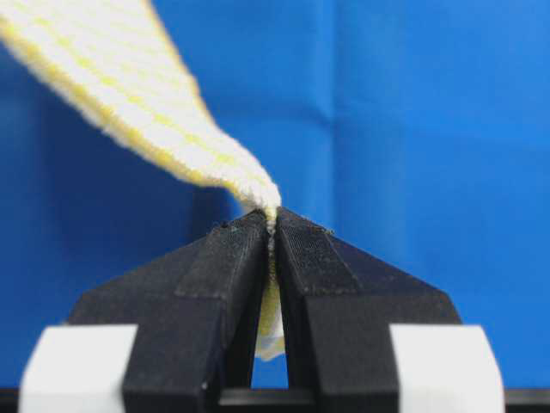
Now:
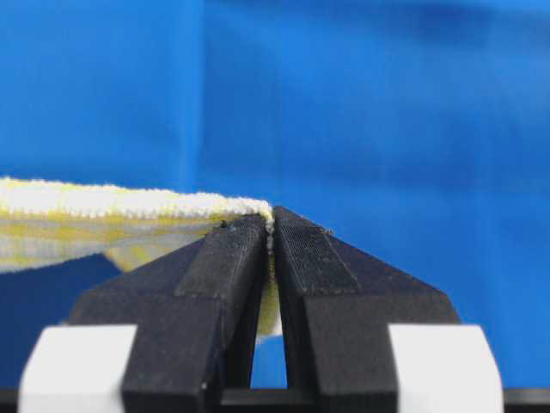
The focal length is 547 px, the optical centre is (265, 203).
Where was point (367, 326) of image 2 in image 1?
on the gripper
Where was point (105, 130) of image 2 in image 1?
out of view
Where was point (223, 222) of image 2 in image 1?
moved
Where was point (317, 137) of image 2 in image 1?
out of view
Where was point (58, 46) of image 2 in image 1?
out of view
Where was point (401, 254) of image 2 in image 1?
[492, 13]
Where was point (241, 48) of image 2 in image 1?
out of view
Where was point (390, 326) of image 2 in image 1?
on the gripper
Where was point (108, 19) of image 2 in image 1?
out of view
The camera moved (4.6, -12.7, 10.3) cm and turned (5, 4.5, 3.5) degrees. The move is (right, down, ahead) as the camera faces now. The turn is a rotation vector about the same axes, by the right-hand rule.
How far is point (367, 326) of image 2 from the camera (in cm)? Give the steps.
In image 1: it moves with the camera, so can't triangulate
Depth by eye ≈ 8.7 cm
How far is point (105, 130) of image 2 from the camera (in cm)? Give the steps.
In image 1: out of view, so can't triangulate
Depth by eye ≈ 27.2 cm
